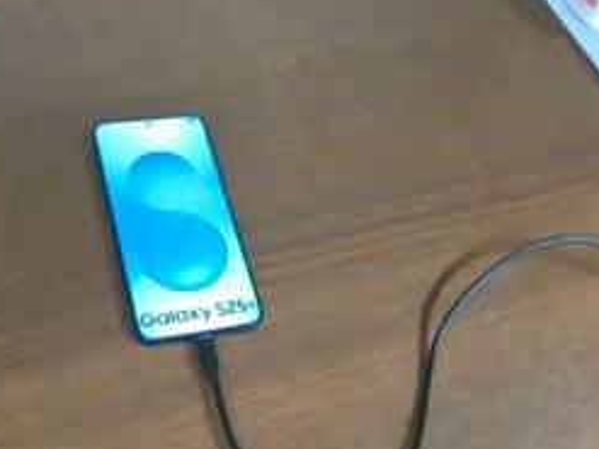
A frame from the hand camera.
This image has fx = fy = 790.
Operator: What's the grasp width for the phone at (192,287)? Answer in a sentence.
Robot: Width-wise, the phone at (192,287) comes in at 73 mm.
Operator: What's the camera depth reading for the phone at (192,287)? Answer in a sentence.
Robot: The image puts the phone at (192,287) at a depth of 463 mm.
